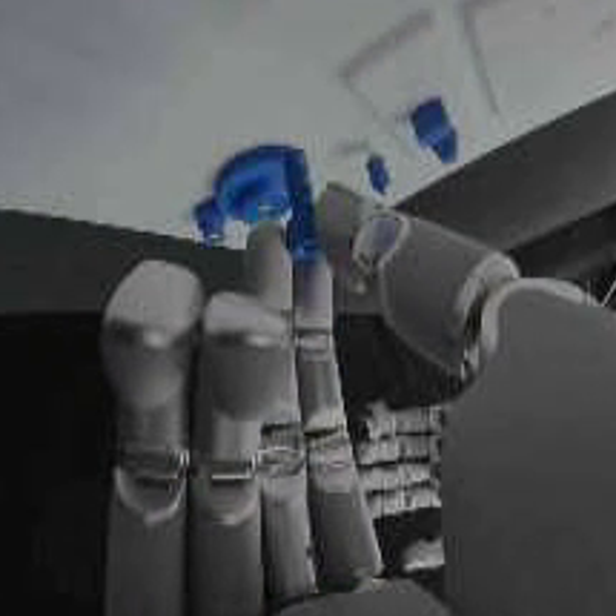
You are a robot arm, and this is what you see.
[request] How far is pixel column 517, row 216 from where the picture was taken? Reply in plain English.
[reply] Somewhere near 0.494m.
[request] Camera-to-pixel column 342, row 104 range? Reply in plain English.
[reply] Its depth is about 0.214m.
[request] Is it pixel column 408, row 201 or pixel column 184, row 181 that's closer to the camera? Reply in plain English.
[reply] Pixel column 184, row 181 sits closer.
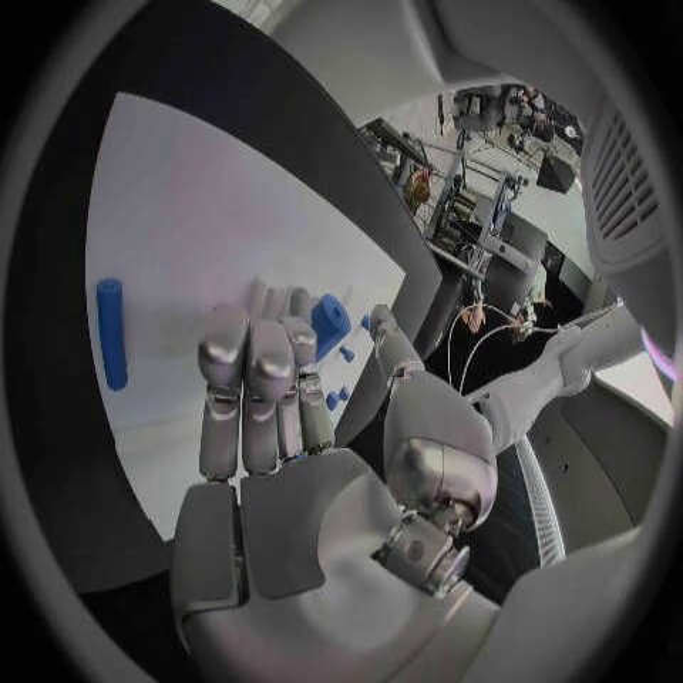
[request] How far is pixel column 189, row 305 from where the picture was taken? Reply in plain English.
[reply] Somewhere near 0.099m.
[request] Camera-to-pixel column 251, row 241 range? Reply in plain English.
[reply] Its depth is about 0.113m.
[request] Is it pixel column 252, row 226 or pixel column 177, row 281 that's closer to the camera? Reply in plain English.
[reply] Pixel column 177, row 281 sits closer.
